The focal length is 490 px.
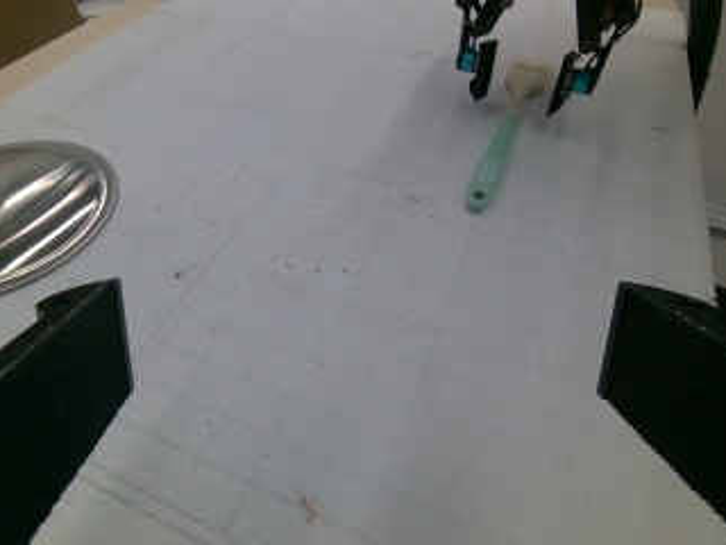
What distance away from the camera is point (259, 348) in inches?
9.00

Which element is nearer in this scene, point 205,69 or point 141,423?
point 141,423

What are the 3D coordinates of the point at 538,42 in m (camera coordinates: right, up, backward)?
(0.157, 0.208, -0.460)

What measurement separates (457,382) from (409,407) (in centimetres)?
2.5

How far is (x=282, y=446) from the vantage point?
0.199m

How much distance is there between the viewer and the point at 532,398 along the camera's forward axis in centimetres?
22.1

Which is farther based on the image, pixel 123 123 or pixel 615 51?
pixel 615 51

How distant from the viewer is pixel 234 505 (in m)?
0.182

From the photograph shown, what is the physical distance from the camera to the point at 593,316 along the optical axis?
0.252m

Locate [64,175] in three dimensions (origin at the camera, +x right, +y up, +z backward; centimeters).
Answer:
(-19.1, 6.2, -29.8)

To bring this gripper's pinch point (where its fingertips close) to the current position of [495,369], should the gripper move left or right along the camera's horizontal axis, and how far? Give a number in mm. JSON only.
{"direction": "right", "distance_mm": 61}

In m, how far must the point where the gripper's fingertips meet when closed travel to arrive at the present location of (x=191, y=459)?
0.123

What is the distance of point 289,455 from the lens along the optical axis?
0.196 meters

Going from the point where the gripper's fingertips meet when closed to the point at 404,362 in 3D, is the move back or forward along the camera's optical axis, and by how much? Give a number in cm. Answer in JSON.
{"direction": "forward", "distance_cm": 11.5}

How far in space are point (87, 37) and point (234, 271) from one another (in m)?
0.403

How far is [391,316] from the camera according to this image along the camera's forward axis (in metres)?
0.246

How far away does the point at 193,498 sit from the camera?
182 millimetres

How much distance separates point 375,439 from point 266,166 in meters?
0.195

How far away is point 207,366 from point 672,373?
7.29 inches

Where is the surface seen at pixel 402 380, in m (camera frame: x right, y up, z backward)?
(0.017, -0.048, -0.223)

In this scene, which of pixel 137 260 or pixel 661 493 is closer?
pixel 661 493

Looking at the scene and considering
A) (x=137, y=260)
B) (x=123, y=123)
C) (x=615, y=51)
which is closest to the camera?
(x=137, y=260)

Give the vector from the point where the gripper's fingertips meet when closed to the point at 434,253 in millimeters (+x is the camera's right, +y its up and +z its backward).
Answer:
(40, 18, -162)

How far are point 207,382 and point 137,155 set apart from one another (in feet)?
0.627

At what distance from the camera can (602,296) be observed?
0.262m

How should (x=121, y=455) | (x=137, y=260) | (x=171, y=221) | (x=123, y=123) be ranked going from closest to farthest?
(x=121, y=455) < (x=137, y=260) < (x=171, y=221) < (x=123, y=123)

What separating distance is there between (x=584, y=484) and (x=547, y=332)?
71 mm
